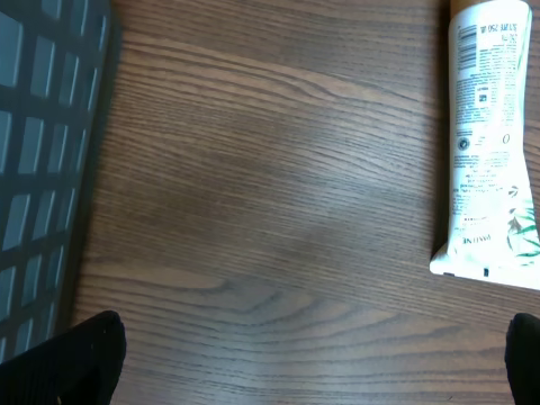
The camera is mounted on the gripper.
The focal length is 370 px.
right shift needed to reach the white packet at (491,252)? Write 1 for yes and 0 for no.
1
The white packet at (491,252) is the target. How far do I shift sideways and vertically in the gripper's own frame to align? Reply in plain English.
It's 11.8 centimetres to the right and 6.1 centimetres down.
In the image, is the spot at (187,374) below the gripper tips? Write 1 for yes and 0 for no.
1.
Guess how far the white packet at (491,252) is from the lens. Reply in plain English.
Around 23.8 centimetres.
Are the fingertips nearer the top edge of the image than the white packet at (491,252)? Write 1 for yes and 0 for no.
0.
